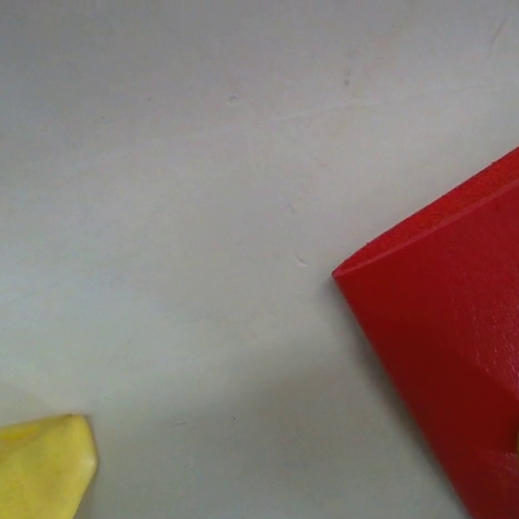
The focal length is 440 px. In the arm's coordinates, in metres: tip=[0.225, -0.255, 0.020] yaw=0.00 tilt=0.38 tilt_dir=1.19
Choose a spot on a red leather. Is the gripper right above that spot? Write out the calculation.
Red leather: at (516, 312)
Going straight down, the gripper lands at: (298, 419)
Offset right in the picture: about 0.044 m
Offset up in the picture: about 0.024 m
Picture right, in the arm's axes = (cos(yaw), sin(yaw)) = (cos(0.00), sin(0.00)) = (1.000, 0.000)
Picture up, in the arm's axes = (-sin(yaw), cos(yaw)) = (0.000, 1.000)
Move = offset right * picture right + offset up * picture up = 0.044 * (1.000, 0.000) + 0.024 * (0.000, 1.000) = (0.044, 0.024) m
Target = tip + move = (0.225, -0.255) + (0.044, 0.024) = (0.269, -0.231) m
Distance to move = sqrt(0.044^2 + 0.024^2) = 0.050 m
Lined up (within 0.02 m)? 0.050 >= 0.02, so no
